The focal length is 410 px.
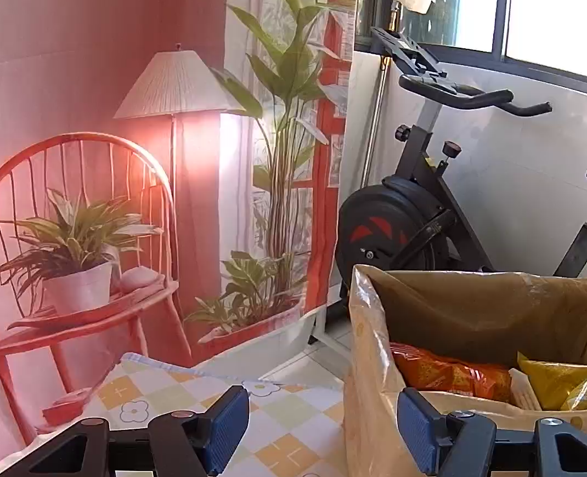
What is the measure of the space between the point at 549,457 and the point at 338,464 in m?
0.40

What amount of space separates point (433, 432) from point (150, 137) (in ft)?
2.34

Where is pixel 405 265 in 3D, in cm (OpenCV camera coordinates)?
(35.7, 8.3, 128.2)

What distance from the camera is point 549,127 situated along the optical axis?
107.4 cm

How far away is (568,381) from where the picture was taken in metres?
0.28

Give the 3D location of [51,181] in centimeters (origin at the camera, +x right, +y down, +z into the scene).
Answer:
(-40.4, -10.8, 59.9)

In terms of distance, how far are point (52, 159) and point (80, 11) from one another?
0.820 feet

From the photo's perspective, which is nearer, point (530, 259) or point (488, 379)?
point (488, 379)

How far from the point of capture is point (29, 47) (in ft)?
1.61

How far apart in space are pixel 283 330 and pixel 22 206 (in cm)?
78.0

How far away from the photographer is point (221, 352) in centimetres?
99.8

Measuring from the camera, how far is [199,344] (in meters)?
0.94

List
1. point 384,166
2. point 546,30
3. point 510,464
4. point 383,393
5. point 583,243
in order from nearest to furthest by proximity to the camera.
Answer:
point 510,464 → point 383,393 → point 583,243 → point 546,30 → point 384,166

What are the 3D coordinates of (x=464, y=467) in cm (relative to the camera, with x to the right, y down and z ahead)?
(3.4, 4.5, 6.7)

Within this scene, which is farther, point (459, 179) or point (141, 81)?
point (459, 179)

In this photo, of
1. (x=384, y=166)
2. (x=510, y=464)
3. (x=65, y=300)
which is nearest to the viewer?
(x=510, y=464)

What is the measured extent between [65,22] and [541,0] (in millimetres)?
1442

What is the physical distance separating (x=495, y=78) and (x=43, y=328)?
1.43 m

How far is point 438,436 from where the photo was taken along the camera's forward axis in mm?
93

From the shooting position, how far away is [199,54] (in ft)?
2.30

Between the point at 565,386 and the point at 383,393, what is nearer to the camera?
the point at 383,393

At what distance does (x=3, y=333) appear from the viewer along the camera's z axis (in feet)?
1.98

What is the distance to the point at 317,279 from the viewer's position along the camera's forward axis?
1.17 meters
